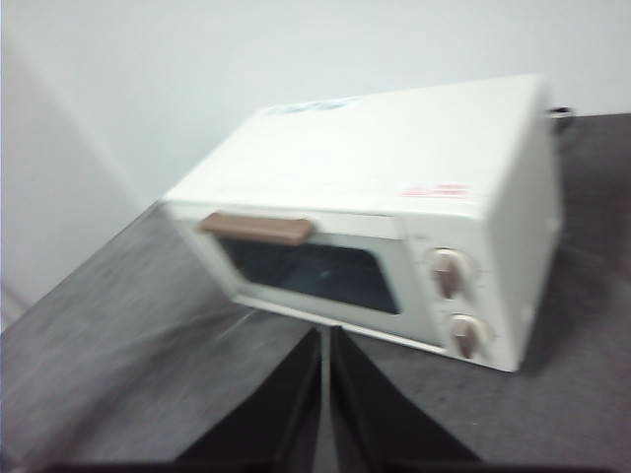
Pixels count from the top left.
Could a parallel gripper set to 10cm close around the oven seen at x=394, y=196? Write 1 for yes and 0 for no.
0
Sanity check: how long is the oven seen at x=394, y=196 really? Roughly is fine.
39cm.
